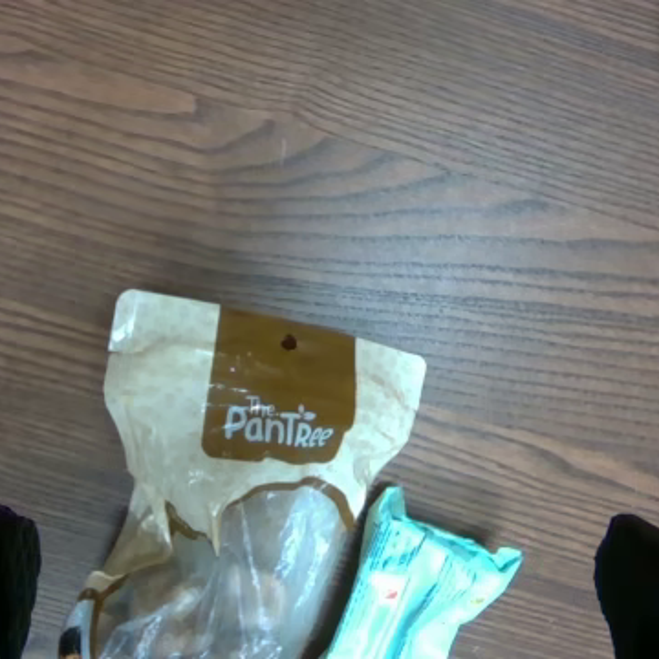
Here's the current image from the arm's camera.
From the camera's view, which way, right or left, would the gripper need to slide to meet the mint-green snack packet located at (429, 579)?

Right

Starting a slow downward pan at the top of the picture, which would a viewer see before the other: the mint-green snack packet located at (429, 579) or the brown snack pouch located at (262, 403)?

The brown snack pouch

After a horizontal flip of the picture, which one should I tell a viewer is the rightmost, the brown snack pouch located at (262, 403) or the mint-green snack packet located at (429, 579)?

The brown snack pouch

